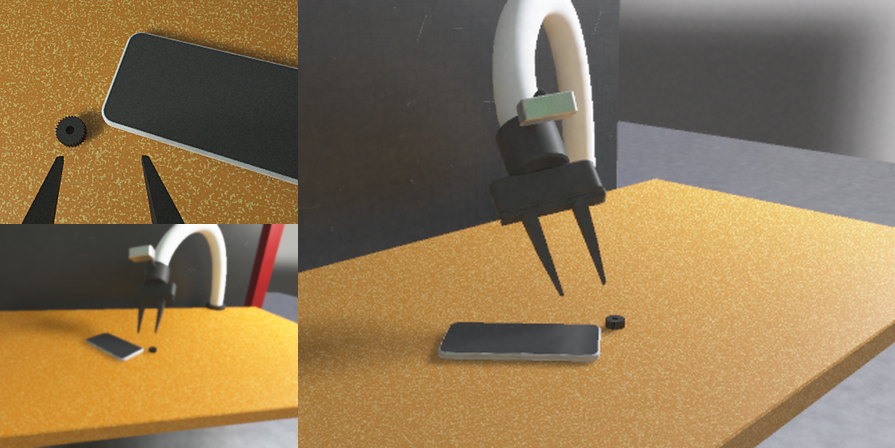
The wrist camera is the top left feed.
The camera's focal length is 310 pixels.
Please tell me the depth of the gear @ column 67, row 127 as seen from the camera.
I'd estimate 21.7 cm.
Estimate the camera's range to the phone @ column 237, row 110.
Estimated at 21.8 cm.
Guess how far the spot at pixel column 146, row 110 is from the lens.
Around 22.0 cm.
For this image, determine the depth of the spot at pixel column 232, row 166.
Close to 21.5 cm.
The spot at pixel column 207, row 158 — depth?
Roughly 21.7 cm from the viewpoint.
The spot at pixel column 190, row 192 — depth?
Maybe 21.0 cm.
